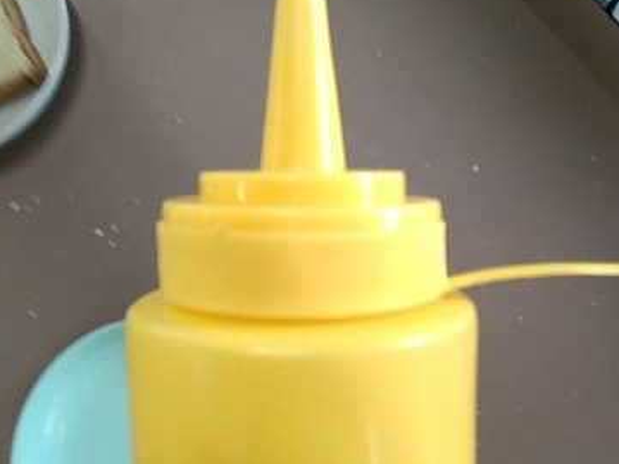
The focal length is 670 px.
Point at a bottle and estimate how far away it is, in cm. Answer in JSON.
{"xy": [304, 342], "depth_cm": 8.0}
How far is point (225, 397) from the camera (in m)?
0.08
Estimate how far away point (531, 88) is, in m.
0.49
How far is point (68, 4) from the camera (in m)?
0.55
